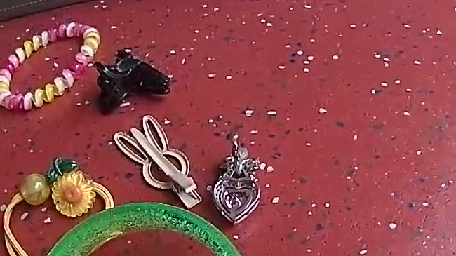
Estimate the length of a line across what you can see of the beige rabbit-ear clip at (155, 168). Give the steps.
Physical size: about 2.0 cm
Opposite edges: (143, 179), (178, 151)
Size in pixels = sqrt((178 - 143)^2 + (179 - 151)^2) = 45 px
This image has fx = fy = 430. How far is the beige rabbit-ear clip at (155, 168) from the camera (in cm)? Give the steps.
Distance from the camera = focal length * physical size / size in pixels = 430 * 2.0 / 45 = 19.1 cm
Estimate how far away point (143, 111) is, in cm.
20.4
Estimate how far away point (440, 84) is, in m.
0.20
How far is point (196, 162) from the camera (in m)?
0.18
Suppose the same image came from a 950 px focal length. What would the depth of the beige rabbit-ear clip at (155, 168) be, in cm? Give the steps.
Distance from the camera = focal length * physical size / size in pixels = 950 * 2.0 / 45 = 42.2 cm
